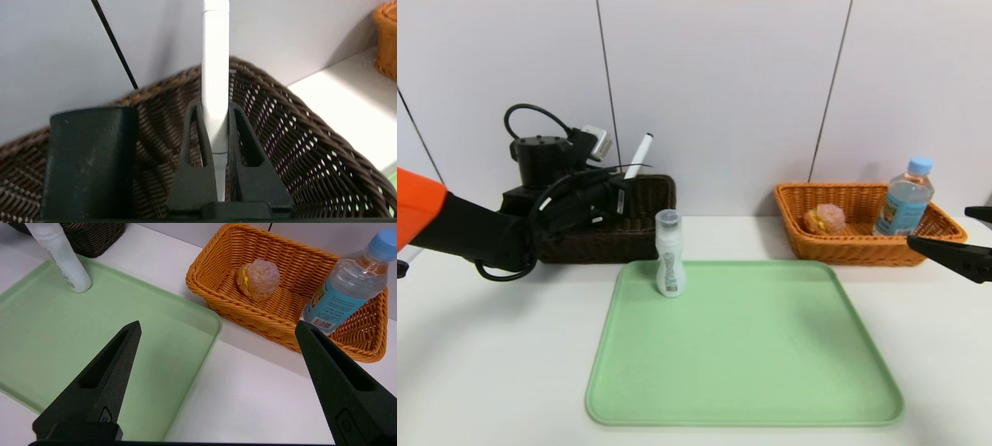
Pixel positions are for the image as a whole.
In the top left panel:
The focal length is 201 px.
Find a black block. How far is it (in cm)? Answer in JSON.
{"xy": [90, 161], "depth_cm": 14.4}
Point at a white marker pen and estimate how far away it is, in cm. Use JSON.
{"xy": [215, 77], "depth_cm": 14.5}
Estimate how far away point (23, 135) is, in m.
0.174
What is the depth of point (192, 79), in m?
0.202
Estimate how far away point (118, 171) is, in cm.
14.5
